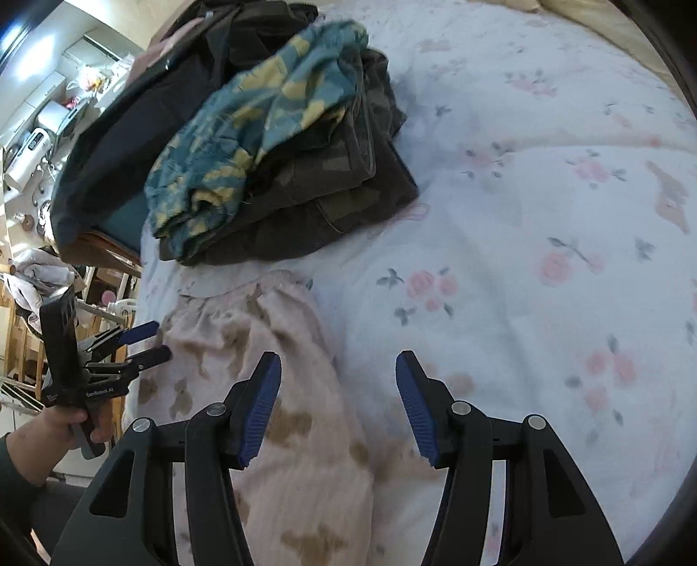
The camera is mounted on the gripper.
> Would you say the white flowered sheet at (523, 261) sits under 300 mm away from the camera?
Yes.
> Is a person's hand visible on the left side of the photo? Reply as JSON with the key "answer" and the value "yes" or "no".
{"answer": "yes"}
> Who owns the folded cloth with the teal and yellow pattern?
The photo can't tell me who owns that cloth.
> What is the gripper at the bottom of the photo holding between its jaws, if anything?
Nothing
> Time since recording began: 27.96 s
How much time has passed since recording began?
27.96 s
